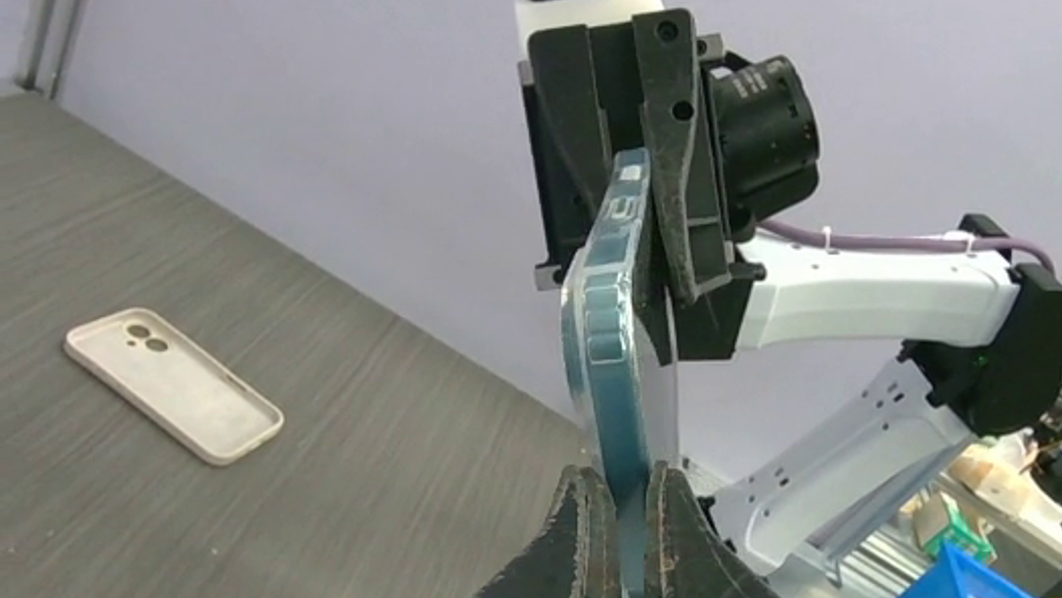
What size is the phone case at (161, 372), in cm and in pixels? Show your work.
Actual span ≈ 15.2 cm
Edges: (95, 321), (255, 445)
Apparent span = √((255 − 95)² + (445 − 321)²) = 202 px
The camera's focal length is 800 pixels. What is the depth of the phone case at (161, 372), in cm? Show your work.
Depth = focal length × actual span / apparent span = 800 × 15.2 / 202 = 60.2 cm
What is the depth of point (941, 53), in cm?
71.6
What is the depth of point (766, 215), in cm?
41.1
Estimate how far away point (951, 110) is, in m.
0.739
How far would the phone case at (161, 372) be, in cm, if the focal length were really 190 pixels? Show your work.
Depth = focal length × actual span / apparent span = 190 × 15.2 / 202 = 14.3 cm
